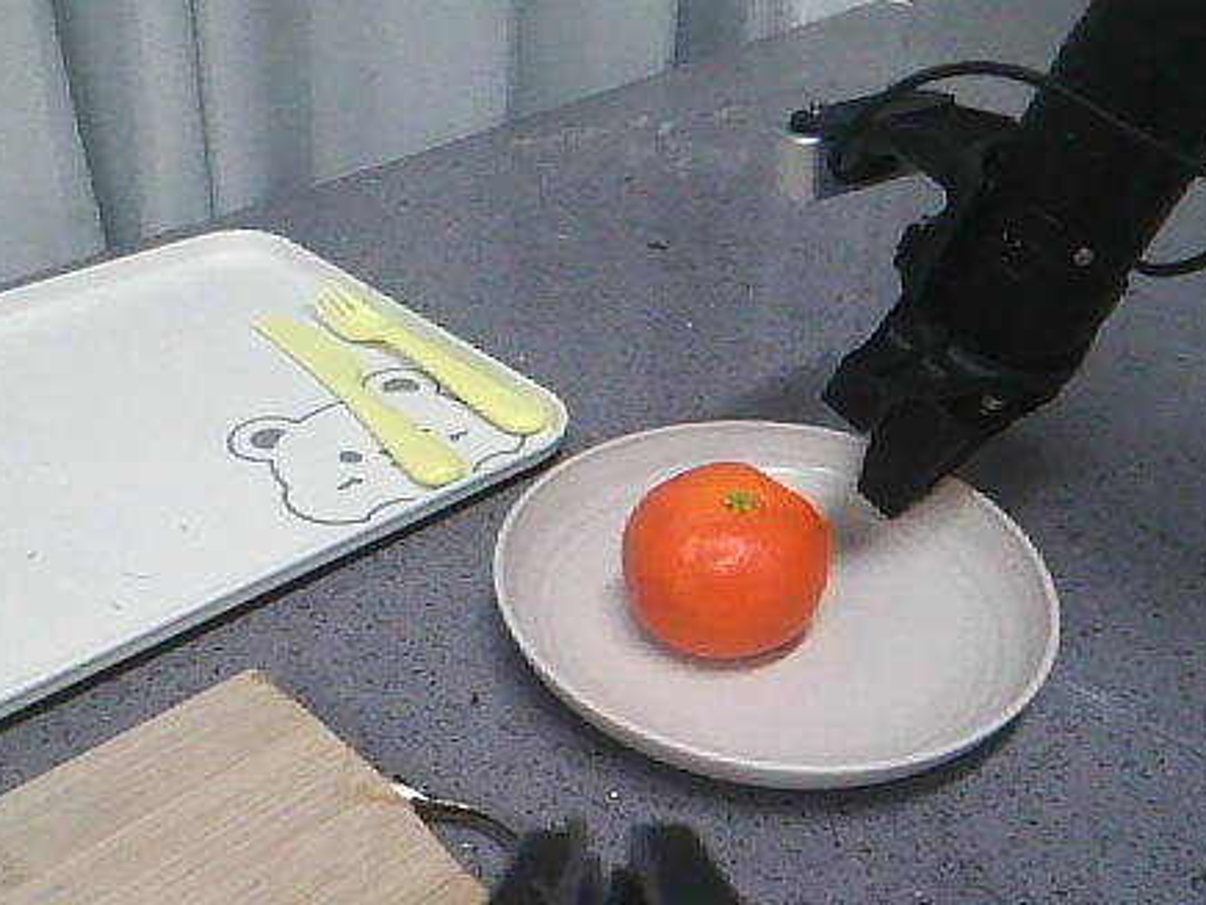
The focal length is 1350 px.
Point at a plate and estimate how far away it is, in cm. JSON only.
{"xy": [925, 648], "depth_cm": 48.6}
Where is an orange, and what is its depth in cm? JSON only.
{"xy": [723, 543], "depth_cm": 44.6}
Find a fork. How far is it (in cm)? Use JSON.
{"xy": [513, 410], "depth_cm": 59.2}
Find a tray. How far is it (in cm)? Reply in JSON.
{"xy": [70, 466], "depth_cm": 55.5}
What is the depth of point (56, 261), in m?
0.71
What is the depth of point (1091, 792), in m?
0.44
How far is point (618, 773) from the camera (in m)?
0.44
